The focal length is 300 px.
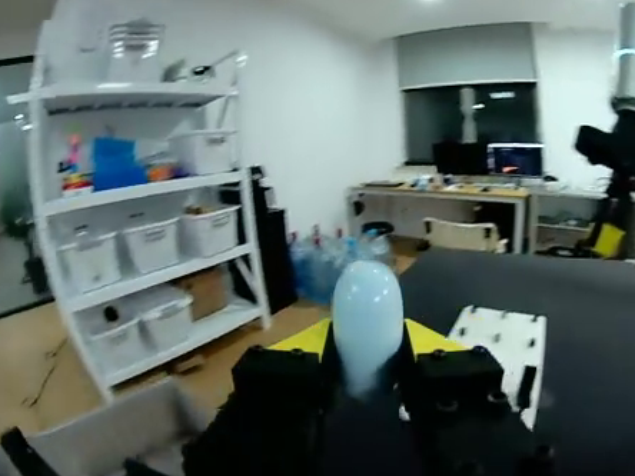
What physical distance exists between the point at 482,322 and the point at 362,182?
2.805 metres

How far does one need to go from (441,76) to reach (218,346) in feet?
10.582

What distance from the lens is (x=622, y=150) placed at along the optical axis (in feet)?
0.659

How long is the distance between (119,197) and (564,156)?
3401 mm

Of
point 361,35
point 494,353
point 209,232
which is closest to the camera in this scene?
point 494,353

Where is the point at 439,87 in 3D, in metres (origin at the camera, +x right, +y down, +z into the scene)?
(1.298, -1.638, 2.789)

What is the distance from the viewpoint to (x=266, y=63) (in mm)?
2058

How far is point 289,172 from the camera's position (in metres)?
2.410

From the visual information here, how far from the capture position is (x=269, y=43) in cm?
202.8

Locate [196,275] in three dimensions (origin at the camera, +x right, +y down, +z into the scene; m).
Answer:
(-0.701, 0.222, 1.636)

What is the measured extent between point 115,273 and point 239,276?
37.70 inches

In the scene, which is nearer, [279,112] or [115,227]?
[115,227]

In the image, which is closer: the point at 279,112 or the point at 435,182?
the point at 279,112

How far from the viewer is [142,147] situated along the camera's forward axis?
1.533 m

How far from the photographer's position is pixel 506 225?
2171mm

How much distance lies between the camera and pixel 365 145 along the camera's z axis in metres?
3.113

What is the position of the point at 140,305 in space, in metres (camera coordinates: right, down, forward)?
(-0.937, 0.366, 1.361)

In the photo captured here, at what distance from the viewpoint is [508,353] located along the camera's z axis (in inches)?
14.03

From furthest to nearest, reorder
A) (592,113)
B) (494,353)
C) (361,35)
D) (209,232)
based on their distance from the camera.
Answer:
(361,35)
(592,113)
(209,232)
(494,353)

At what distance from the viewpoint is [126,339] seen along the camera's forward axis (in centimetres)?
118.4

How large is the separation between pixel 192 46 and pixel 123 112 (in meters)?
0.652

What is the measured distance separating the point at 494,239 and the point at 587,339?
4.337ft
